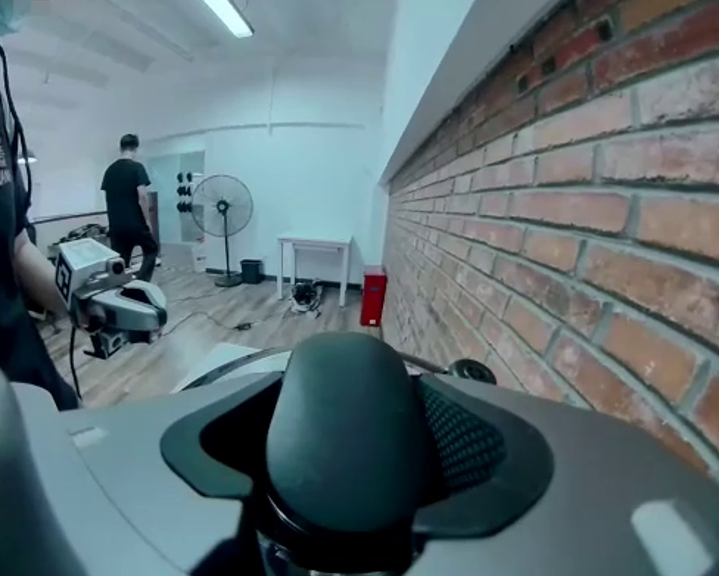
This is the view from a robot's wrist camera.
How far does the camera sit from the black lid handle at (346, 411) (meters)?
Depth: 0.073 meters.
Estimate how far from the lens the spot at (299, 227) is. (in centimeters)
Roughly 273.1 centimeters.
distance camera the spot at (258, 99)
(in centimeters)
215.5 centimeters from the camera.
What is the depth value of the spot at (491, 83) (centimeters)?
Around 34.4 centimeters.
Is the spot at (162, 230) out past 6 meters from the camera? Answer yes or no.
no
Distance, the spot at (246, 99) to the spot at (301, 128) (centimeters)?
Straight line: 95.6 centimeters.
